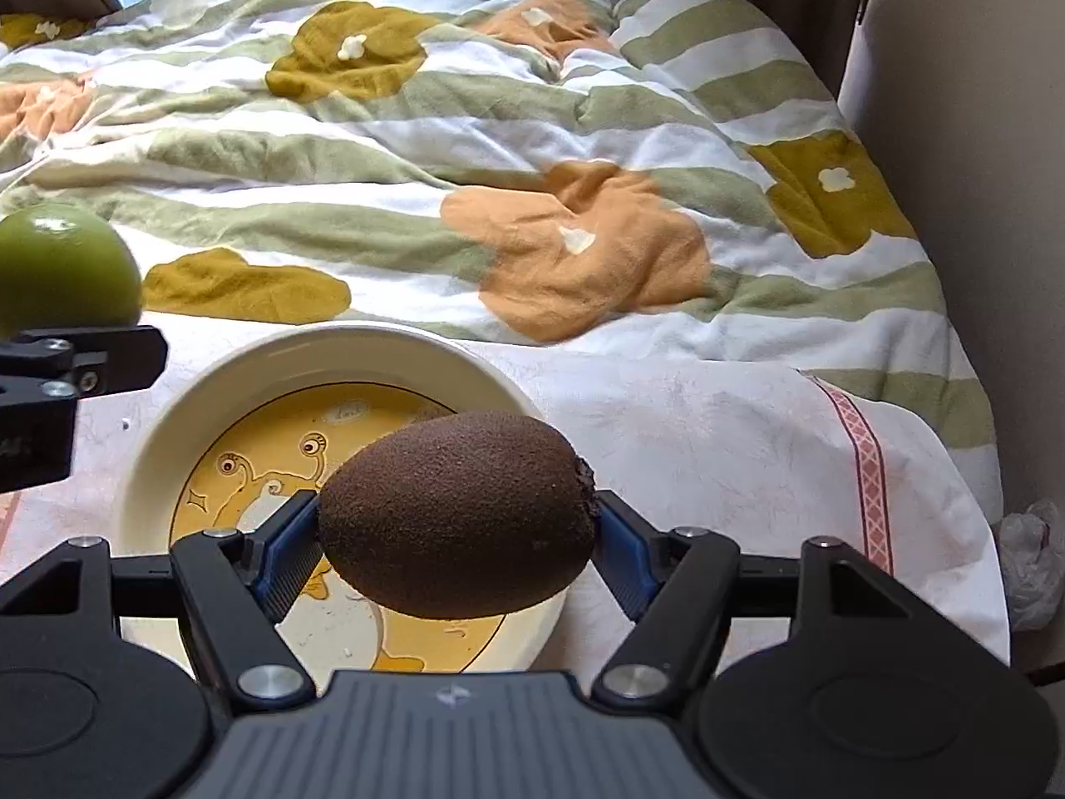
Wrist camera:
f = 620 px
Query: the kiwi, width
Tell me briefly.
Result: It measures about 2.3 in.
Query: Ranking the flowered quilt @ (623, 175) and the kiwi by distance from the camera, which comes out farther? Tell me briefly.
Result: The flowered quilt.
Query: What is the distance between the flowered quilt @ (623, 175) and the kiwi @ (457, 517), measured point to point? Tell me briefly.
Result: approx 25.3 in
